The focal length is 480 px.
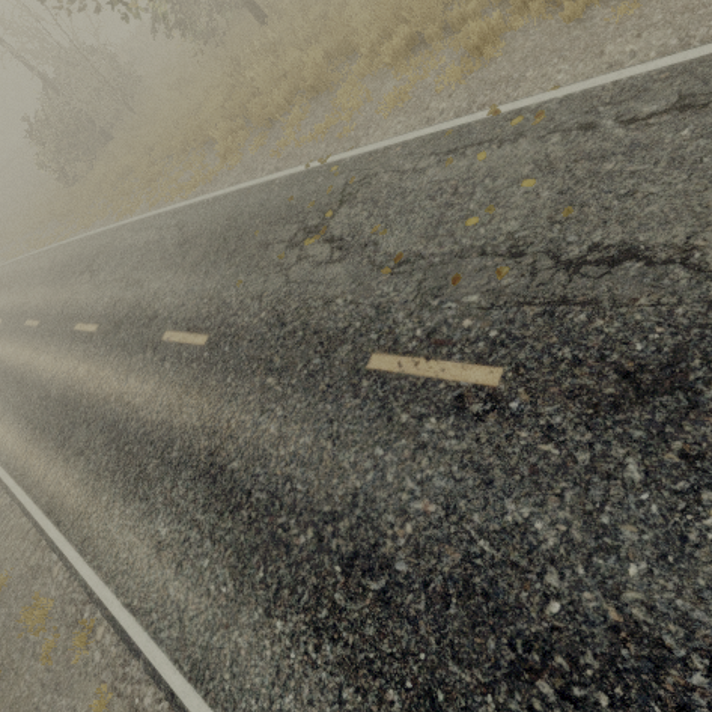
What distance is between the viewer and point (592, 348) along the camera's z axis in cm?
367

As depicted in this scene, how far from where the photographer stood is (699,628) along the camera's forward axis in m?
2.56

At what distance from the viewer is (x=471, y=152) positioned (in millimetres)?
5859

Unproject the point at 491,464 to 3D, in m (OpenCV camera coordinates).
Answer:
(1.06, 0.84, 3.72)

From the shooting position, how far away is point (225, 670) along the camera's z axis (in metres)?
4.44

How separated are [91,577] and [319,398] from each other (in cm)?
430

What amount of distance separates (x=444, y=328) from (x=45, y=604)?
7288 millimetres

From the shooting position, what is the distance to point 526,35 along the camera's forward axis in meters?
6.73

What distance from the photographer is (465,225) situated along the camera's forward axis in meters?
5.21

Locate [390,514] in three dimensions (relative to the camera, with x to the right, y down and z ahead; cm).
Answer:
(30, 134, 406)

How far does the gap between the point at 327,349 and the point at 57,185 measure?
1040 inches

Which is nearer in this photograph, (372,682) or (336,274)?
(372,682)

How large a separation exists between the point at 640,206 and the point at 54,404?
1113cm

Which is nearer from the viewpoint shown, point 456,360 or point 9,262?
point 456,360

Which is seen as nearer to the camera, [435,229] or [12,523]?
[435,229]

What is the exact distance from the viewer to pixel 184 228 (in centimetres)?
1084

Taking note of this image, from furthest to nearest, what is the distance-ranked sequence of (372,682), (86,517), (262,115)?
1. (262,115)
2. (86,517)
3. (372,682)

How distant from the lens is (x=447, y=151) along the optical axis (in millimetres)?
6195

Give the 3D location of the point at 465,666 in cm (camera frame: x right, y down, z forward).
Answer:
(74, 207, 319)

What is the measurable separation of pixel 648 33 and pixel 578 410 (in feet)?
15.1

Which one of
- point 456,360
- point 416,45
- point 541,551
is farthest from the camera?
point 416,45

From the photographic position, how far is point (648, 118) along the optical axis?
4488 mm
